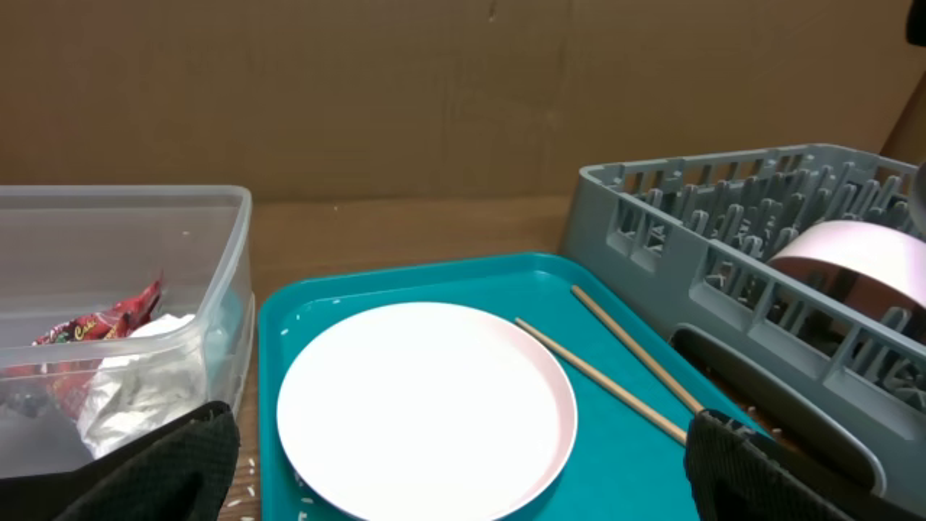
- Fingertips to the plate @ [427, 408], what's the distance? Reply in plain English.
- Measured at the fingertips, my distance to the plate @ [427, 408] is 8.9 inches.
